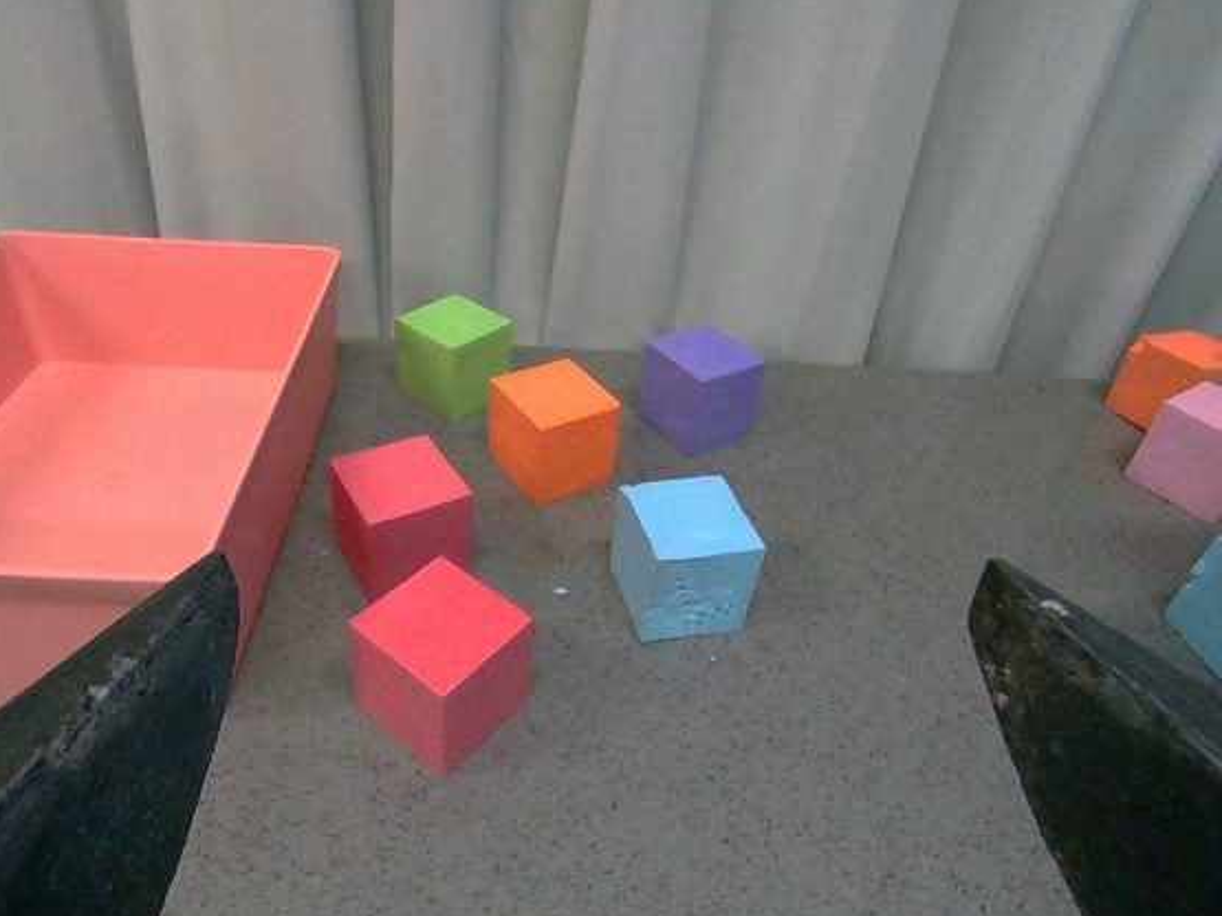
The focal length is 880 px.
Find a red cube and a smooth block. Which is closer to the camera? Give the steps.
Red cube: at (401, 503), depth ≈ 45.5 cm
Smooth block: at (441, 650), depth ≈ 37.5 cm
Depths: 37.5 < 45.5
Closer to the camera: smooth block
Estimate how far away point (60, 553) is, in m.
0.49
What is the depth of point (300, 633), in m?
0.45
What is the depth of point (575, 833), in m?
0.37
